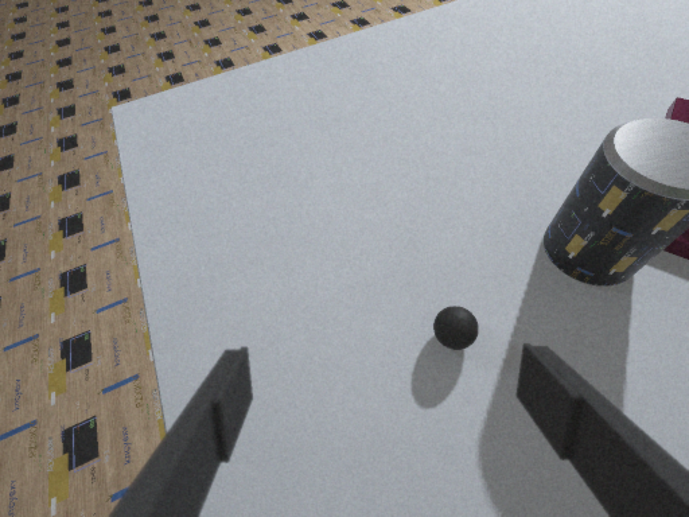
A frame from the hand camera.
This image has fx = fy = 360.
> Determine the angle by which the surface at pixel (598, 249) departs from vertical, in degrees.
0
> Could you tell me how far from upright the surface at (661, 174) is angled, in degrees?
90
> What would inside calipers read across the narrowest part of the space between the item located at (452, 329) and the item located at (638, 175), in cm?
9.5
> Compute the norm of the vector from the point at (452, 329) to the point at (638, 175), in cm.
14.6
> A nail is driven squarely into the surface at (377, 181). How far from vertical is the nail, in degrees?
0
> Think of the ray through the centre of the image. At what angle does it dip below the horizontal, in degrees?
56
